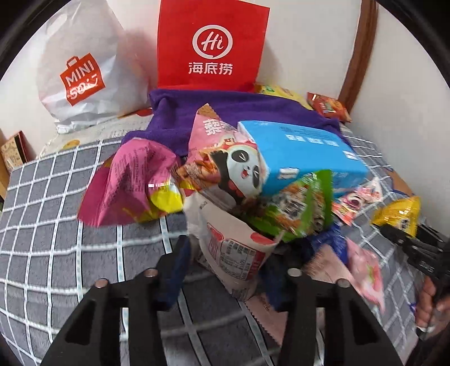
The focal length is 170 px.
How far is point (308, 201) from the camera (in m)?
0.117
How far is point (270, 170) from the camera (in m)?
0.128
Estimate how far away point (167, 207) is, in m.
0.126
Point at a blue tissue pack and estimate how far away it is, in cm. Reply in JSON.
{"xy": [292, 151], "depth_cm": 14.4}
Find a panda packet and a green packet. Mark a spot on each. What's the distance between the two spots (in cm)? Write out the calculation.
Panda packet: at (222, 167), depth ~ 10.4 cm
Green packet: at (300, 210), depth ~ 11.4 cm
Offset in the image plane ~ 6.2 cm
Depth offset = 11.4 - 10.4 = 1.0 cm
Total distance = sqrt(offset in the image plane**2 + depth offset**2) = sqrt(6.2**2 + 1.0**2) = 6.3 cm
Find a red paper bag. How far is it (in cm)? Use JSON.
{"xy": [221, 50], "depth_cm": 27.1}
